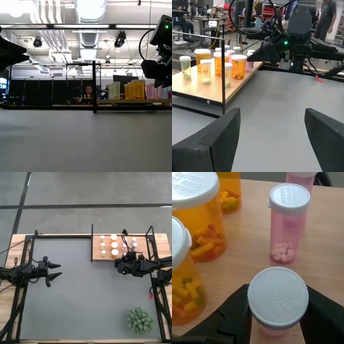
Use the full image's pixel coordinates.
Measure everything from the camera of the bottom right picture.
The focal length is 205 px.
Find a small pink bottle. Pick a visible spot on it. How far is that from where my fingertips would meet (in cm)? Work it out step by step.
Where the fingertips would meet: pixel (280, 296), depth ≈ 10.9 cm
Small pink bottle: pixel (277, 300), depth ≈ 8.6 cm
Ahead = object depth - fingertip depth = 8.6 - 10.9 = -2.3 cm
Right of the fingertips ≈ -0.3 cm
Down from the fingertips ≈ -0.2 cm
Total distance = sqrt(ahead^2 + right^2 + down^2) = sqrt((-2.3)^2 + (-0.3)^2 + (-0.2)^2) = 2.3 cm
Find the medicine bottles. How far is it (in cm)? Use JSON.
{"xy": [188, 208], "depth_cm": 12.9}
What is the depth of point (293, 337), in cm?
13.4
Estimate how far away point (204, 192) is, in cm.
12.8
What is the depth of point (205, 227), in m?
0.151
